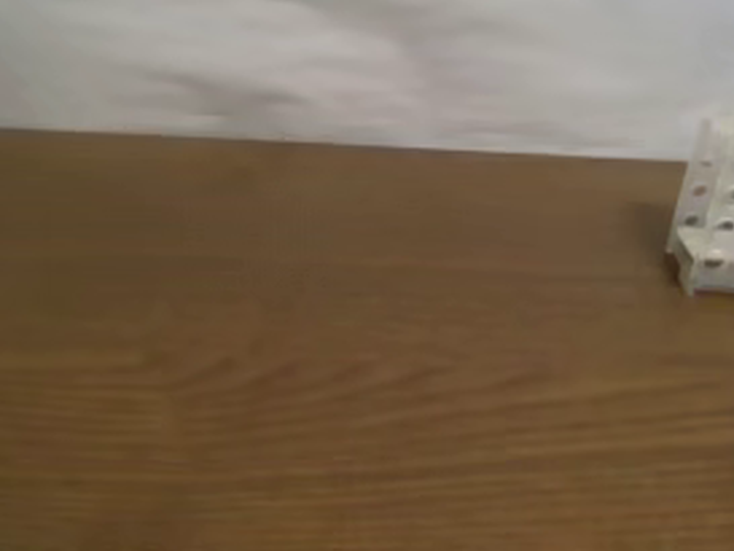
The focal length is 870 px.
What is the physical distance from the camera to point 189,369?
397mm

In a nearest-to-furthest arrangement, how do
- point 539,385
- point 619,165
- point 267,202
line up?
point 539,385 < point 267,202 < point 619,165

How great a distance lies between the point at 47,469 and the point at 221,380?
0.282 ft

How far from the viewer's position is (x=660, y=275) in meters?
0.500

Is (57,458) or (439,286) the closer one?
(57,458)

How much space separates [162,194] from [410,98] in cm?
19.0

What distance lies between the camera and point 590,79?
0.610 m

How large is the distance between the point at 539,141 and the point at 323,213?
190mm

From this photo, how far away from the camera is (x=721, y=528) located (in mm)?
340

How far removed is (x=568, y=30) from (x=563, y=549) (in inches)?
15.03

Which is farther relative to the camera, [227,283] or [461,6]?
[461,6]

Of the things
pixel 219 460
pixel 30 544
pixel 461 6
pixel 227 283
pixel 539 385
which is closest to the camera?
pixel 30 544

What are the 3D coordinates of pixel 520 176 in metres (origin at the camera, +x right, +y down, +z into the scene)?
(0.103, -0.068, 0.597)

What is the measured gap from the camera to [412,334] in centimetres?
43.3

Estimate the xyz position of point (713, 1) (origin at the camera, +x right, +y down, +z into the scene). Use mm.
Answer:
(229, -182, 583)

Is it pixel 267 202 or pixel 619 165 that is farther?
pixel 619 165

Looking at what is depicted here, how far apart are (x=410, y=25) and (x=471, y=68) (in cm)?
5.3

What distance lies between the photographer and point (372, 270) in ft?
1.578

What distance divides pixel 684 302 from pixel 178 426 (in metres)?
0.278

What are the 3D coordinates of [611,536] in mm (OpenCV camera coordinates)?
(90, 97, 331)

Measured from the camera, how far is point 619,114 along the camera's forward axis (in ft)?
2.044

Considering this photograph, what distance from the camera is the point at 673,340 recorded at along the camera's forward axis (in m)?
0.447

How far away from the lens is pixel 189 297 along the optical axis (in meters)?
0.447
